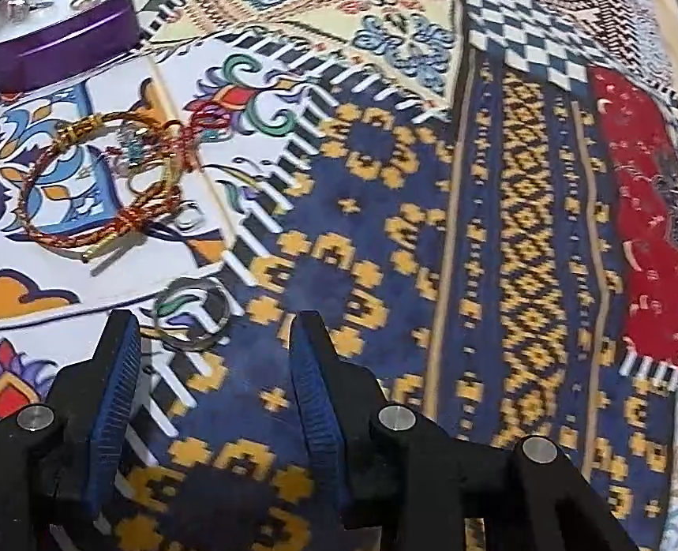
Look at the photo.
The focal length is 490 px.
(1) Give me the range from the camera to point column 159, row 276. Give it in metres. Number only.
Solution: 0.134
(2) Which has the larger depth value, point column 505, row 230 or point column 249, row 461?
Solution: point column 505, row 230
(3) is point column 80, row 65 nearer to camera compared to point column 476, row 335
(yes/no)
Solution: no
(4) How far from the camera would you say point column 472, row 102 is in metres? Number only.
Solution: 0.225
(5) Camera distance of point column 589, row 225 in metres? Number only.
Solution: 0.201
